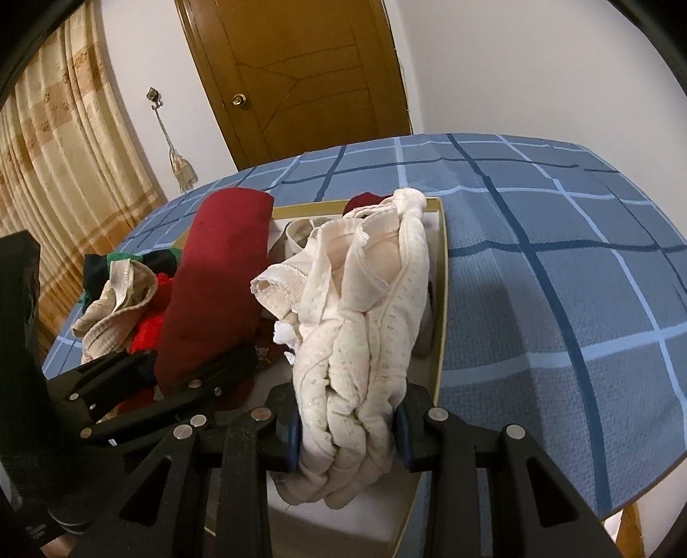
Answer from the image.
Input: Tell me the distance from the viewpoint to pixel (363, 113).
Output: It's 105.7cm away.
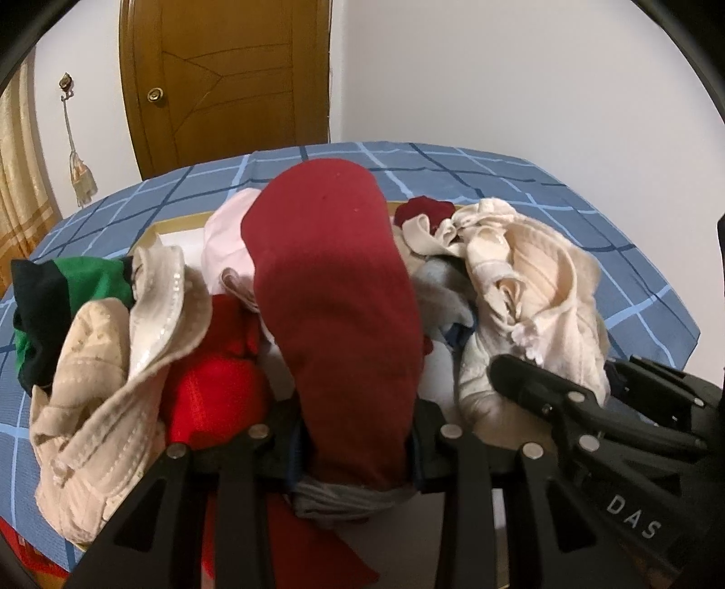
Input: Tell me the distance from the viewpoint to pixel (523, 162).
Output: It's 50.7cm away.
